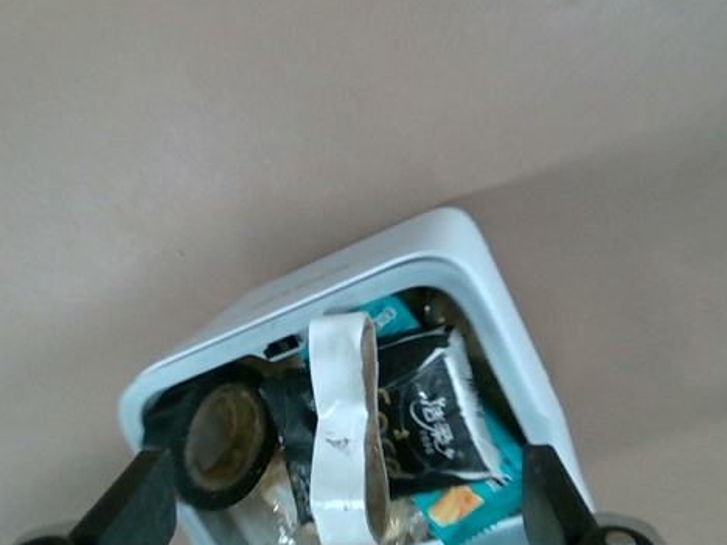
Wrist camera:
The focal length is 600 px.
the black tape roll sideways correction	5.7 centimetres left
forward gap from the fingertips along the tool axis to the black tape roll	8.5 centimetres
